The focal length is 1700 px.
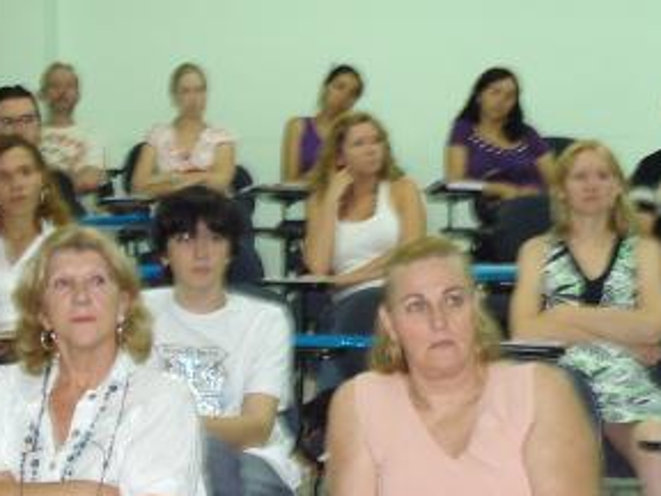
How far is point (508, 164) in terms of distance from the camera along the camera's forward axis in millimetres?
7780

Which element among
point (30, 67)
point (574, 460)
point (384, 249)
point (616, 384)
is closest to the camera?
point (574, 460)

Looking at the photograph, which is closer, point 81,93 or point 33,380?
point 33,380

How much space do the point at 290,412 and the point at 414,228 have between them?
1.98 metres

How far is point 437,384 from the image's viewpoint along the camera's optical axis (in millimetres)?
3183

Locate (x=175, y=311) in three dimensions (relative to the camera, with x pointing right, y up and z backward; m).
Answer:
(-0.38, -0.16, -4.20)

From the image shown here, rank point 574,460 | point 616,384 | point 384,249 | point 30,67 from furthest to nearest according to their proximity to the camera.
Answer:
point 30,67 > point 384,249 > point 616,384 > point 574,460

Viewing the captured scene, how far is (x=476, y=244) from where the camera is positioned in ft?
25.3

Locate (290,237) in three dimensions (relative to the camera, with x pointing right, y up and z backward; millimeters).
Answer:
(-184, 48, -7785)

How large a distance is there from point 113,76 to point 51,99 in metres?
1.14

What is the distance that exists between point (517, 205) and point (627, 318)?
2004 mm

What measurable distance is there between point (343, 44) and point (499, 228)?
9.15ft

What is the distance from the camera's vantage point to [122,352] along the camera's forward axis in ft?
10.8

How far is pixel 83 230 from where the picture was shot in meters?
3.37

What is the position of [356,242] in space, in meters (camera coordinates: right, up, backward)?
(0.09, 0.02, -6.07)

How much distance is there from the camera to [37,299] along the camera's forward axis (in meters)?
3.27

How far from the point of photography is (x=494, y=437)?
10.1 feet

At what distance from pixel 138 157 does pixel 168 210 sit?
4073mm

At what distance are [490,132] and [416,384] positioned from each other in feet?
15.6

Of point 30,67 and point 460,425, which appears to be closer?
point 460,425

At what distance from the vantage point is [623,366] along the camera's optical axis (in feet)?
14.4

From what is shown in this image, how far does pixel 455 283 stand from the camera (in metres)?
3.22

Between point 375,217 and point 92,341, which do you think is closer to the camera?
point 92,341
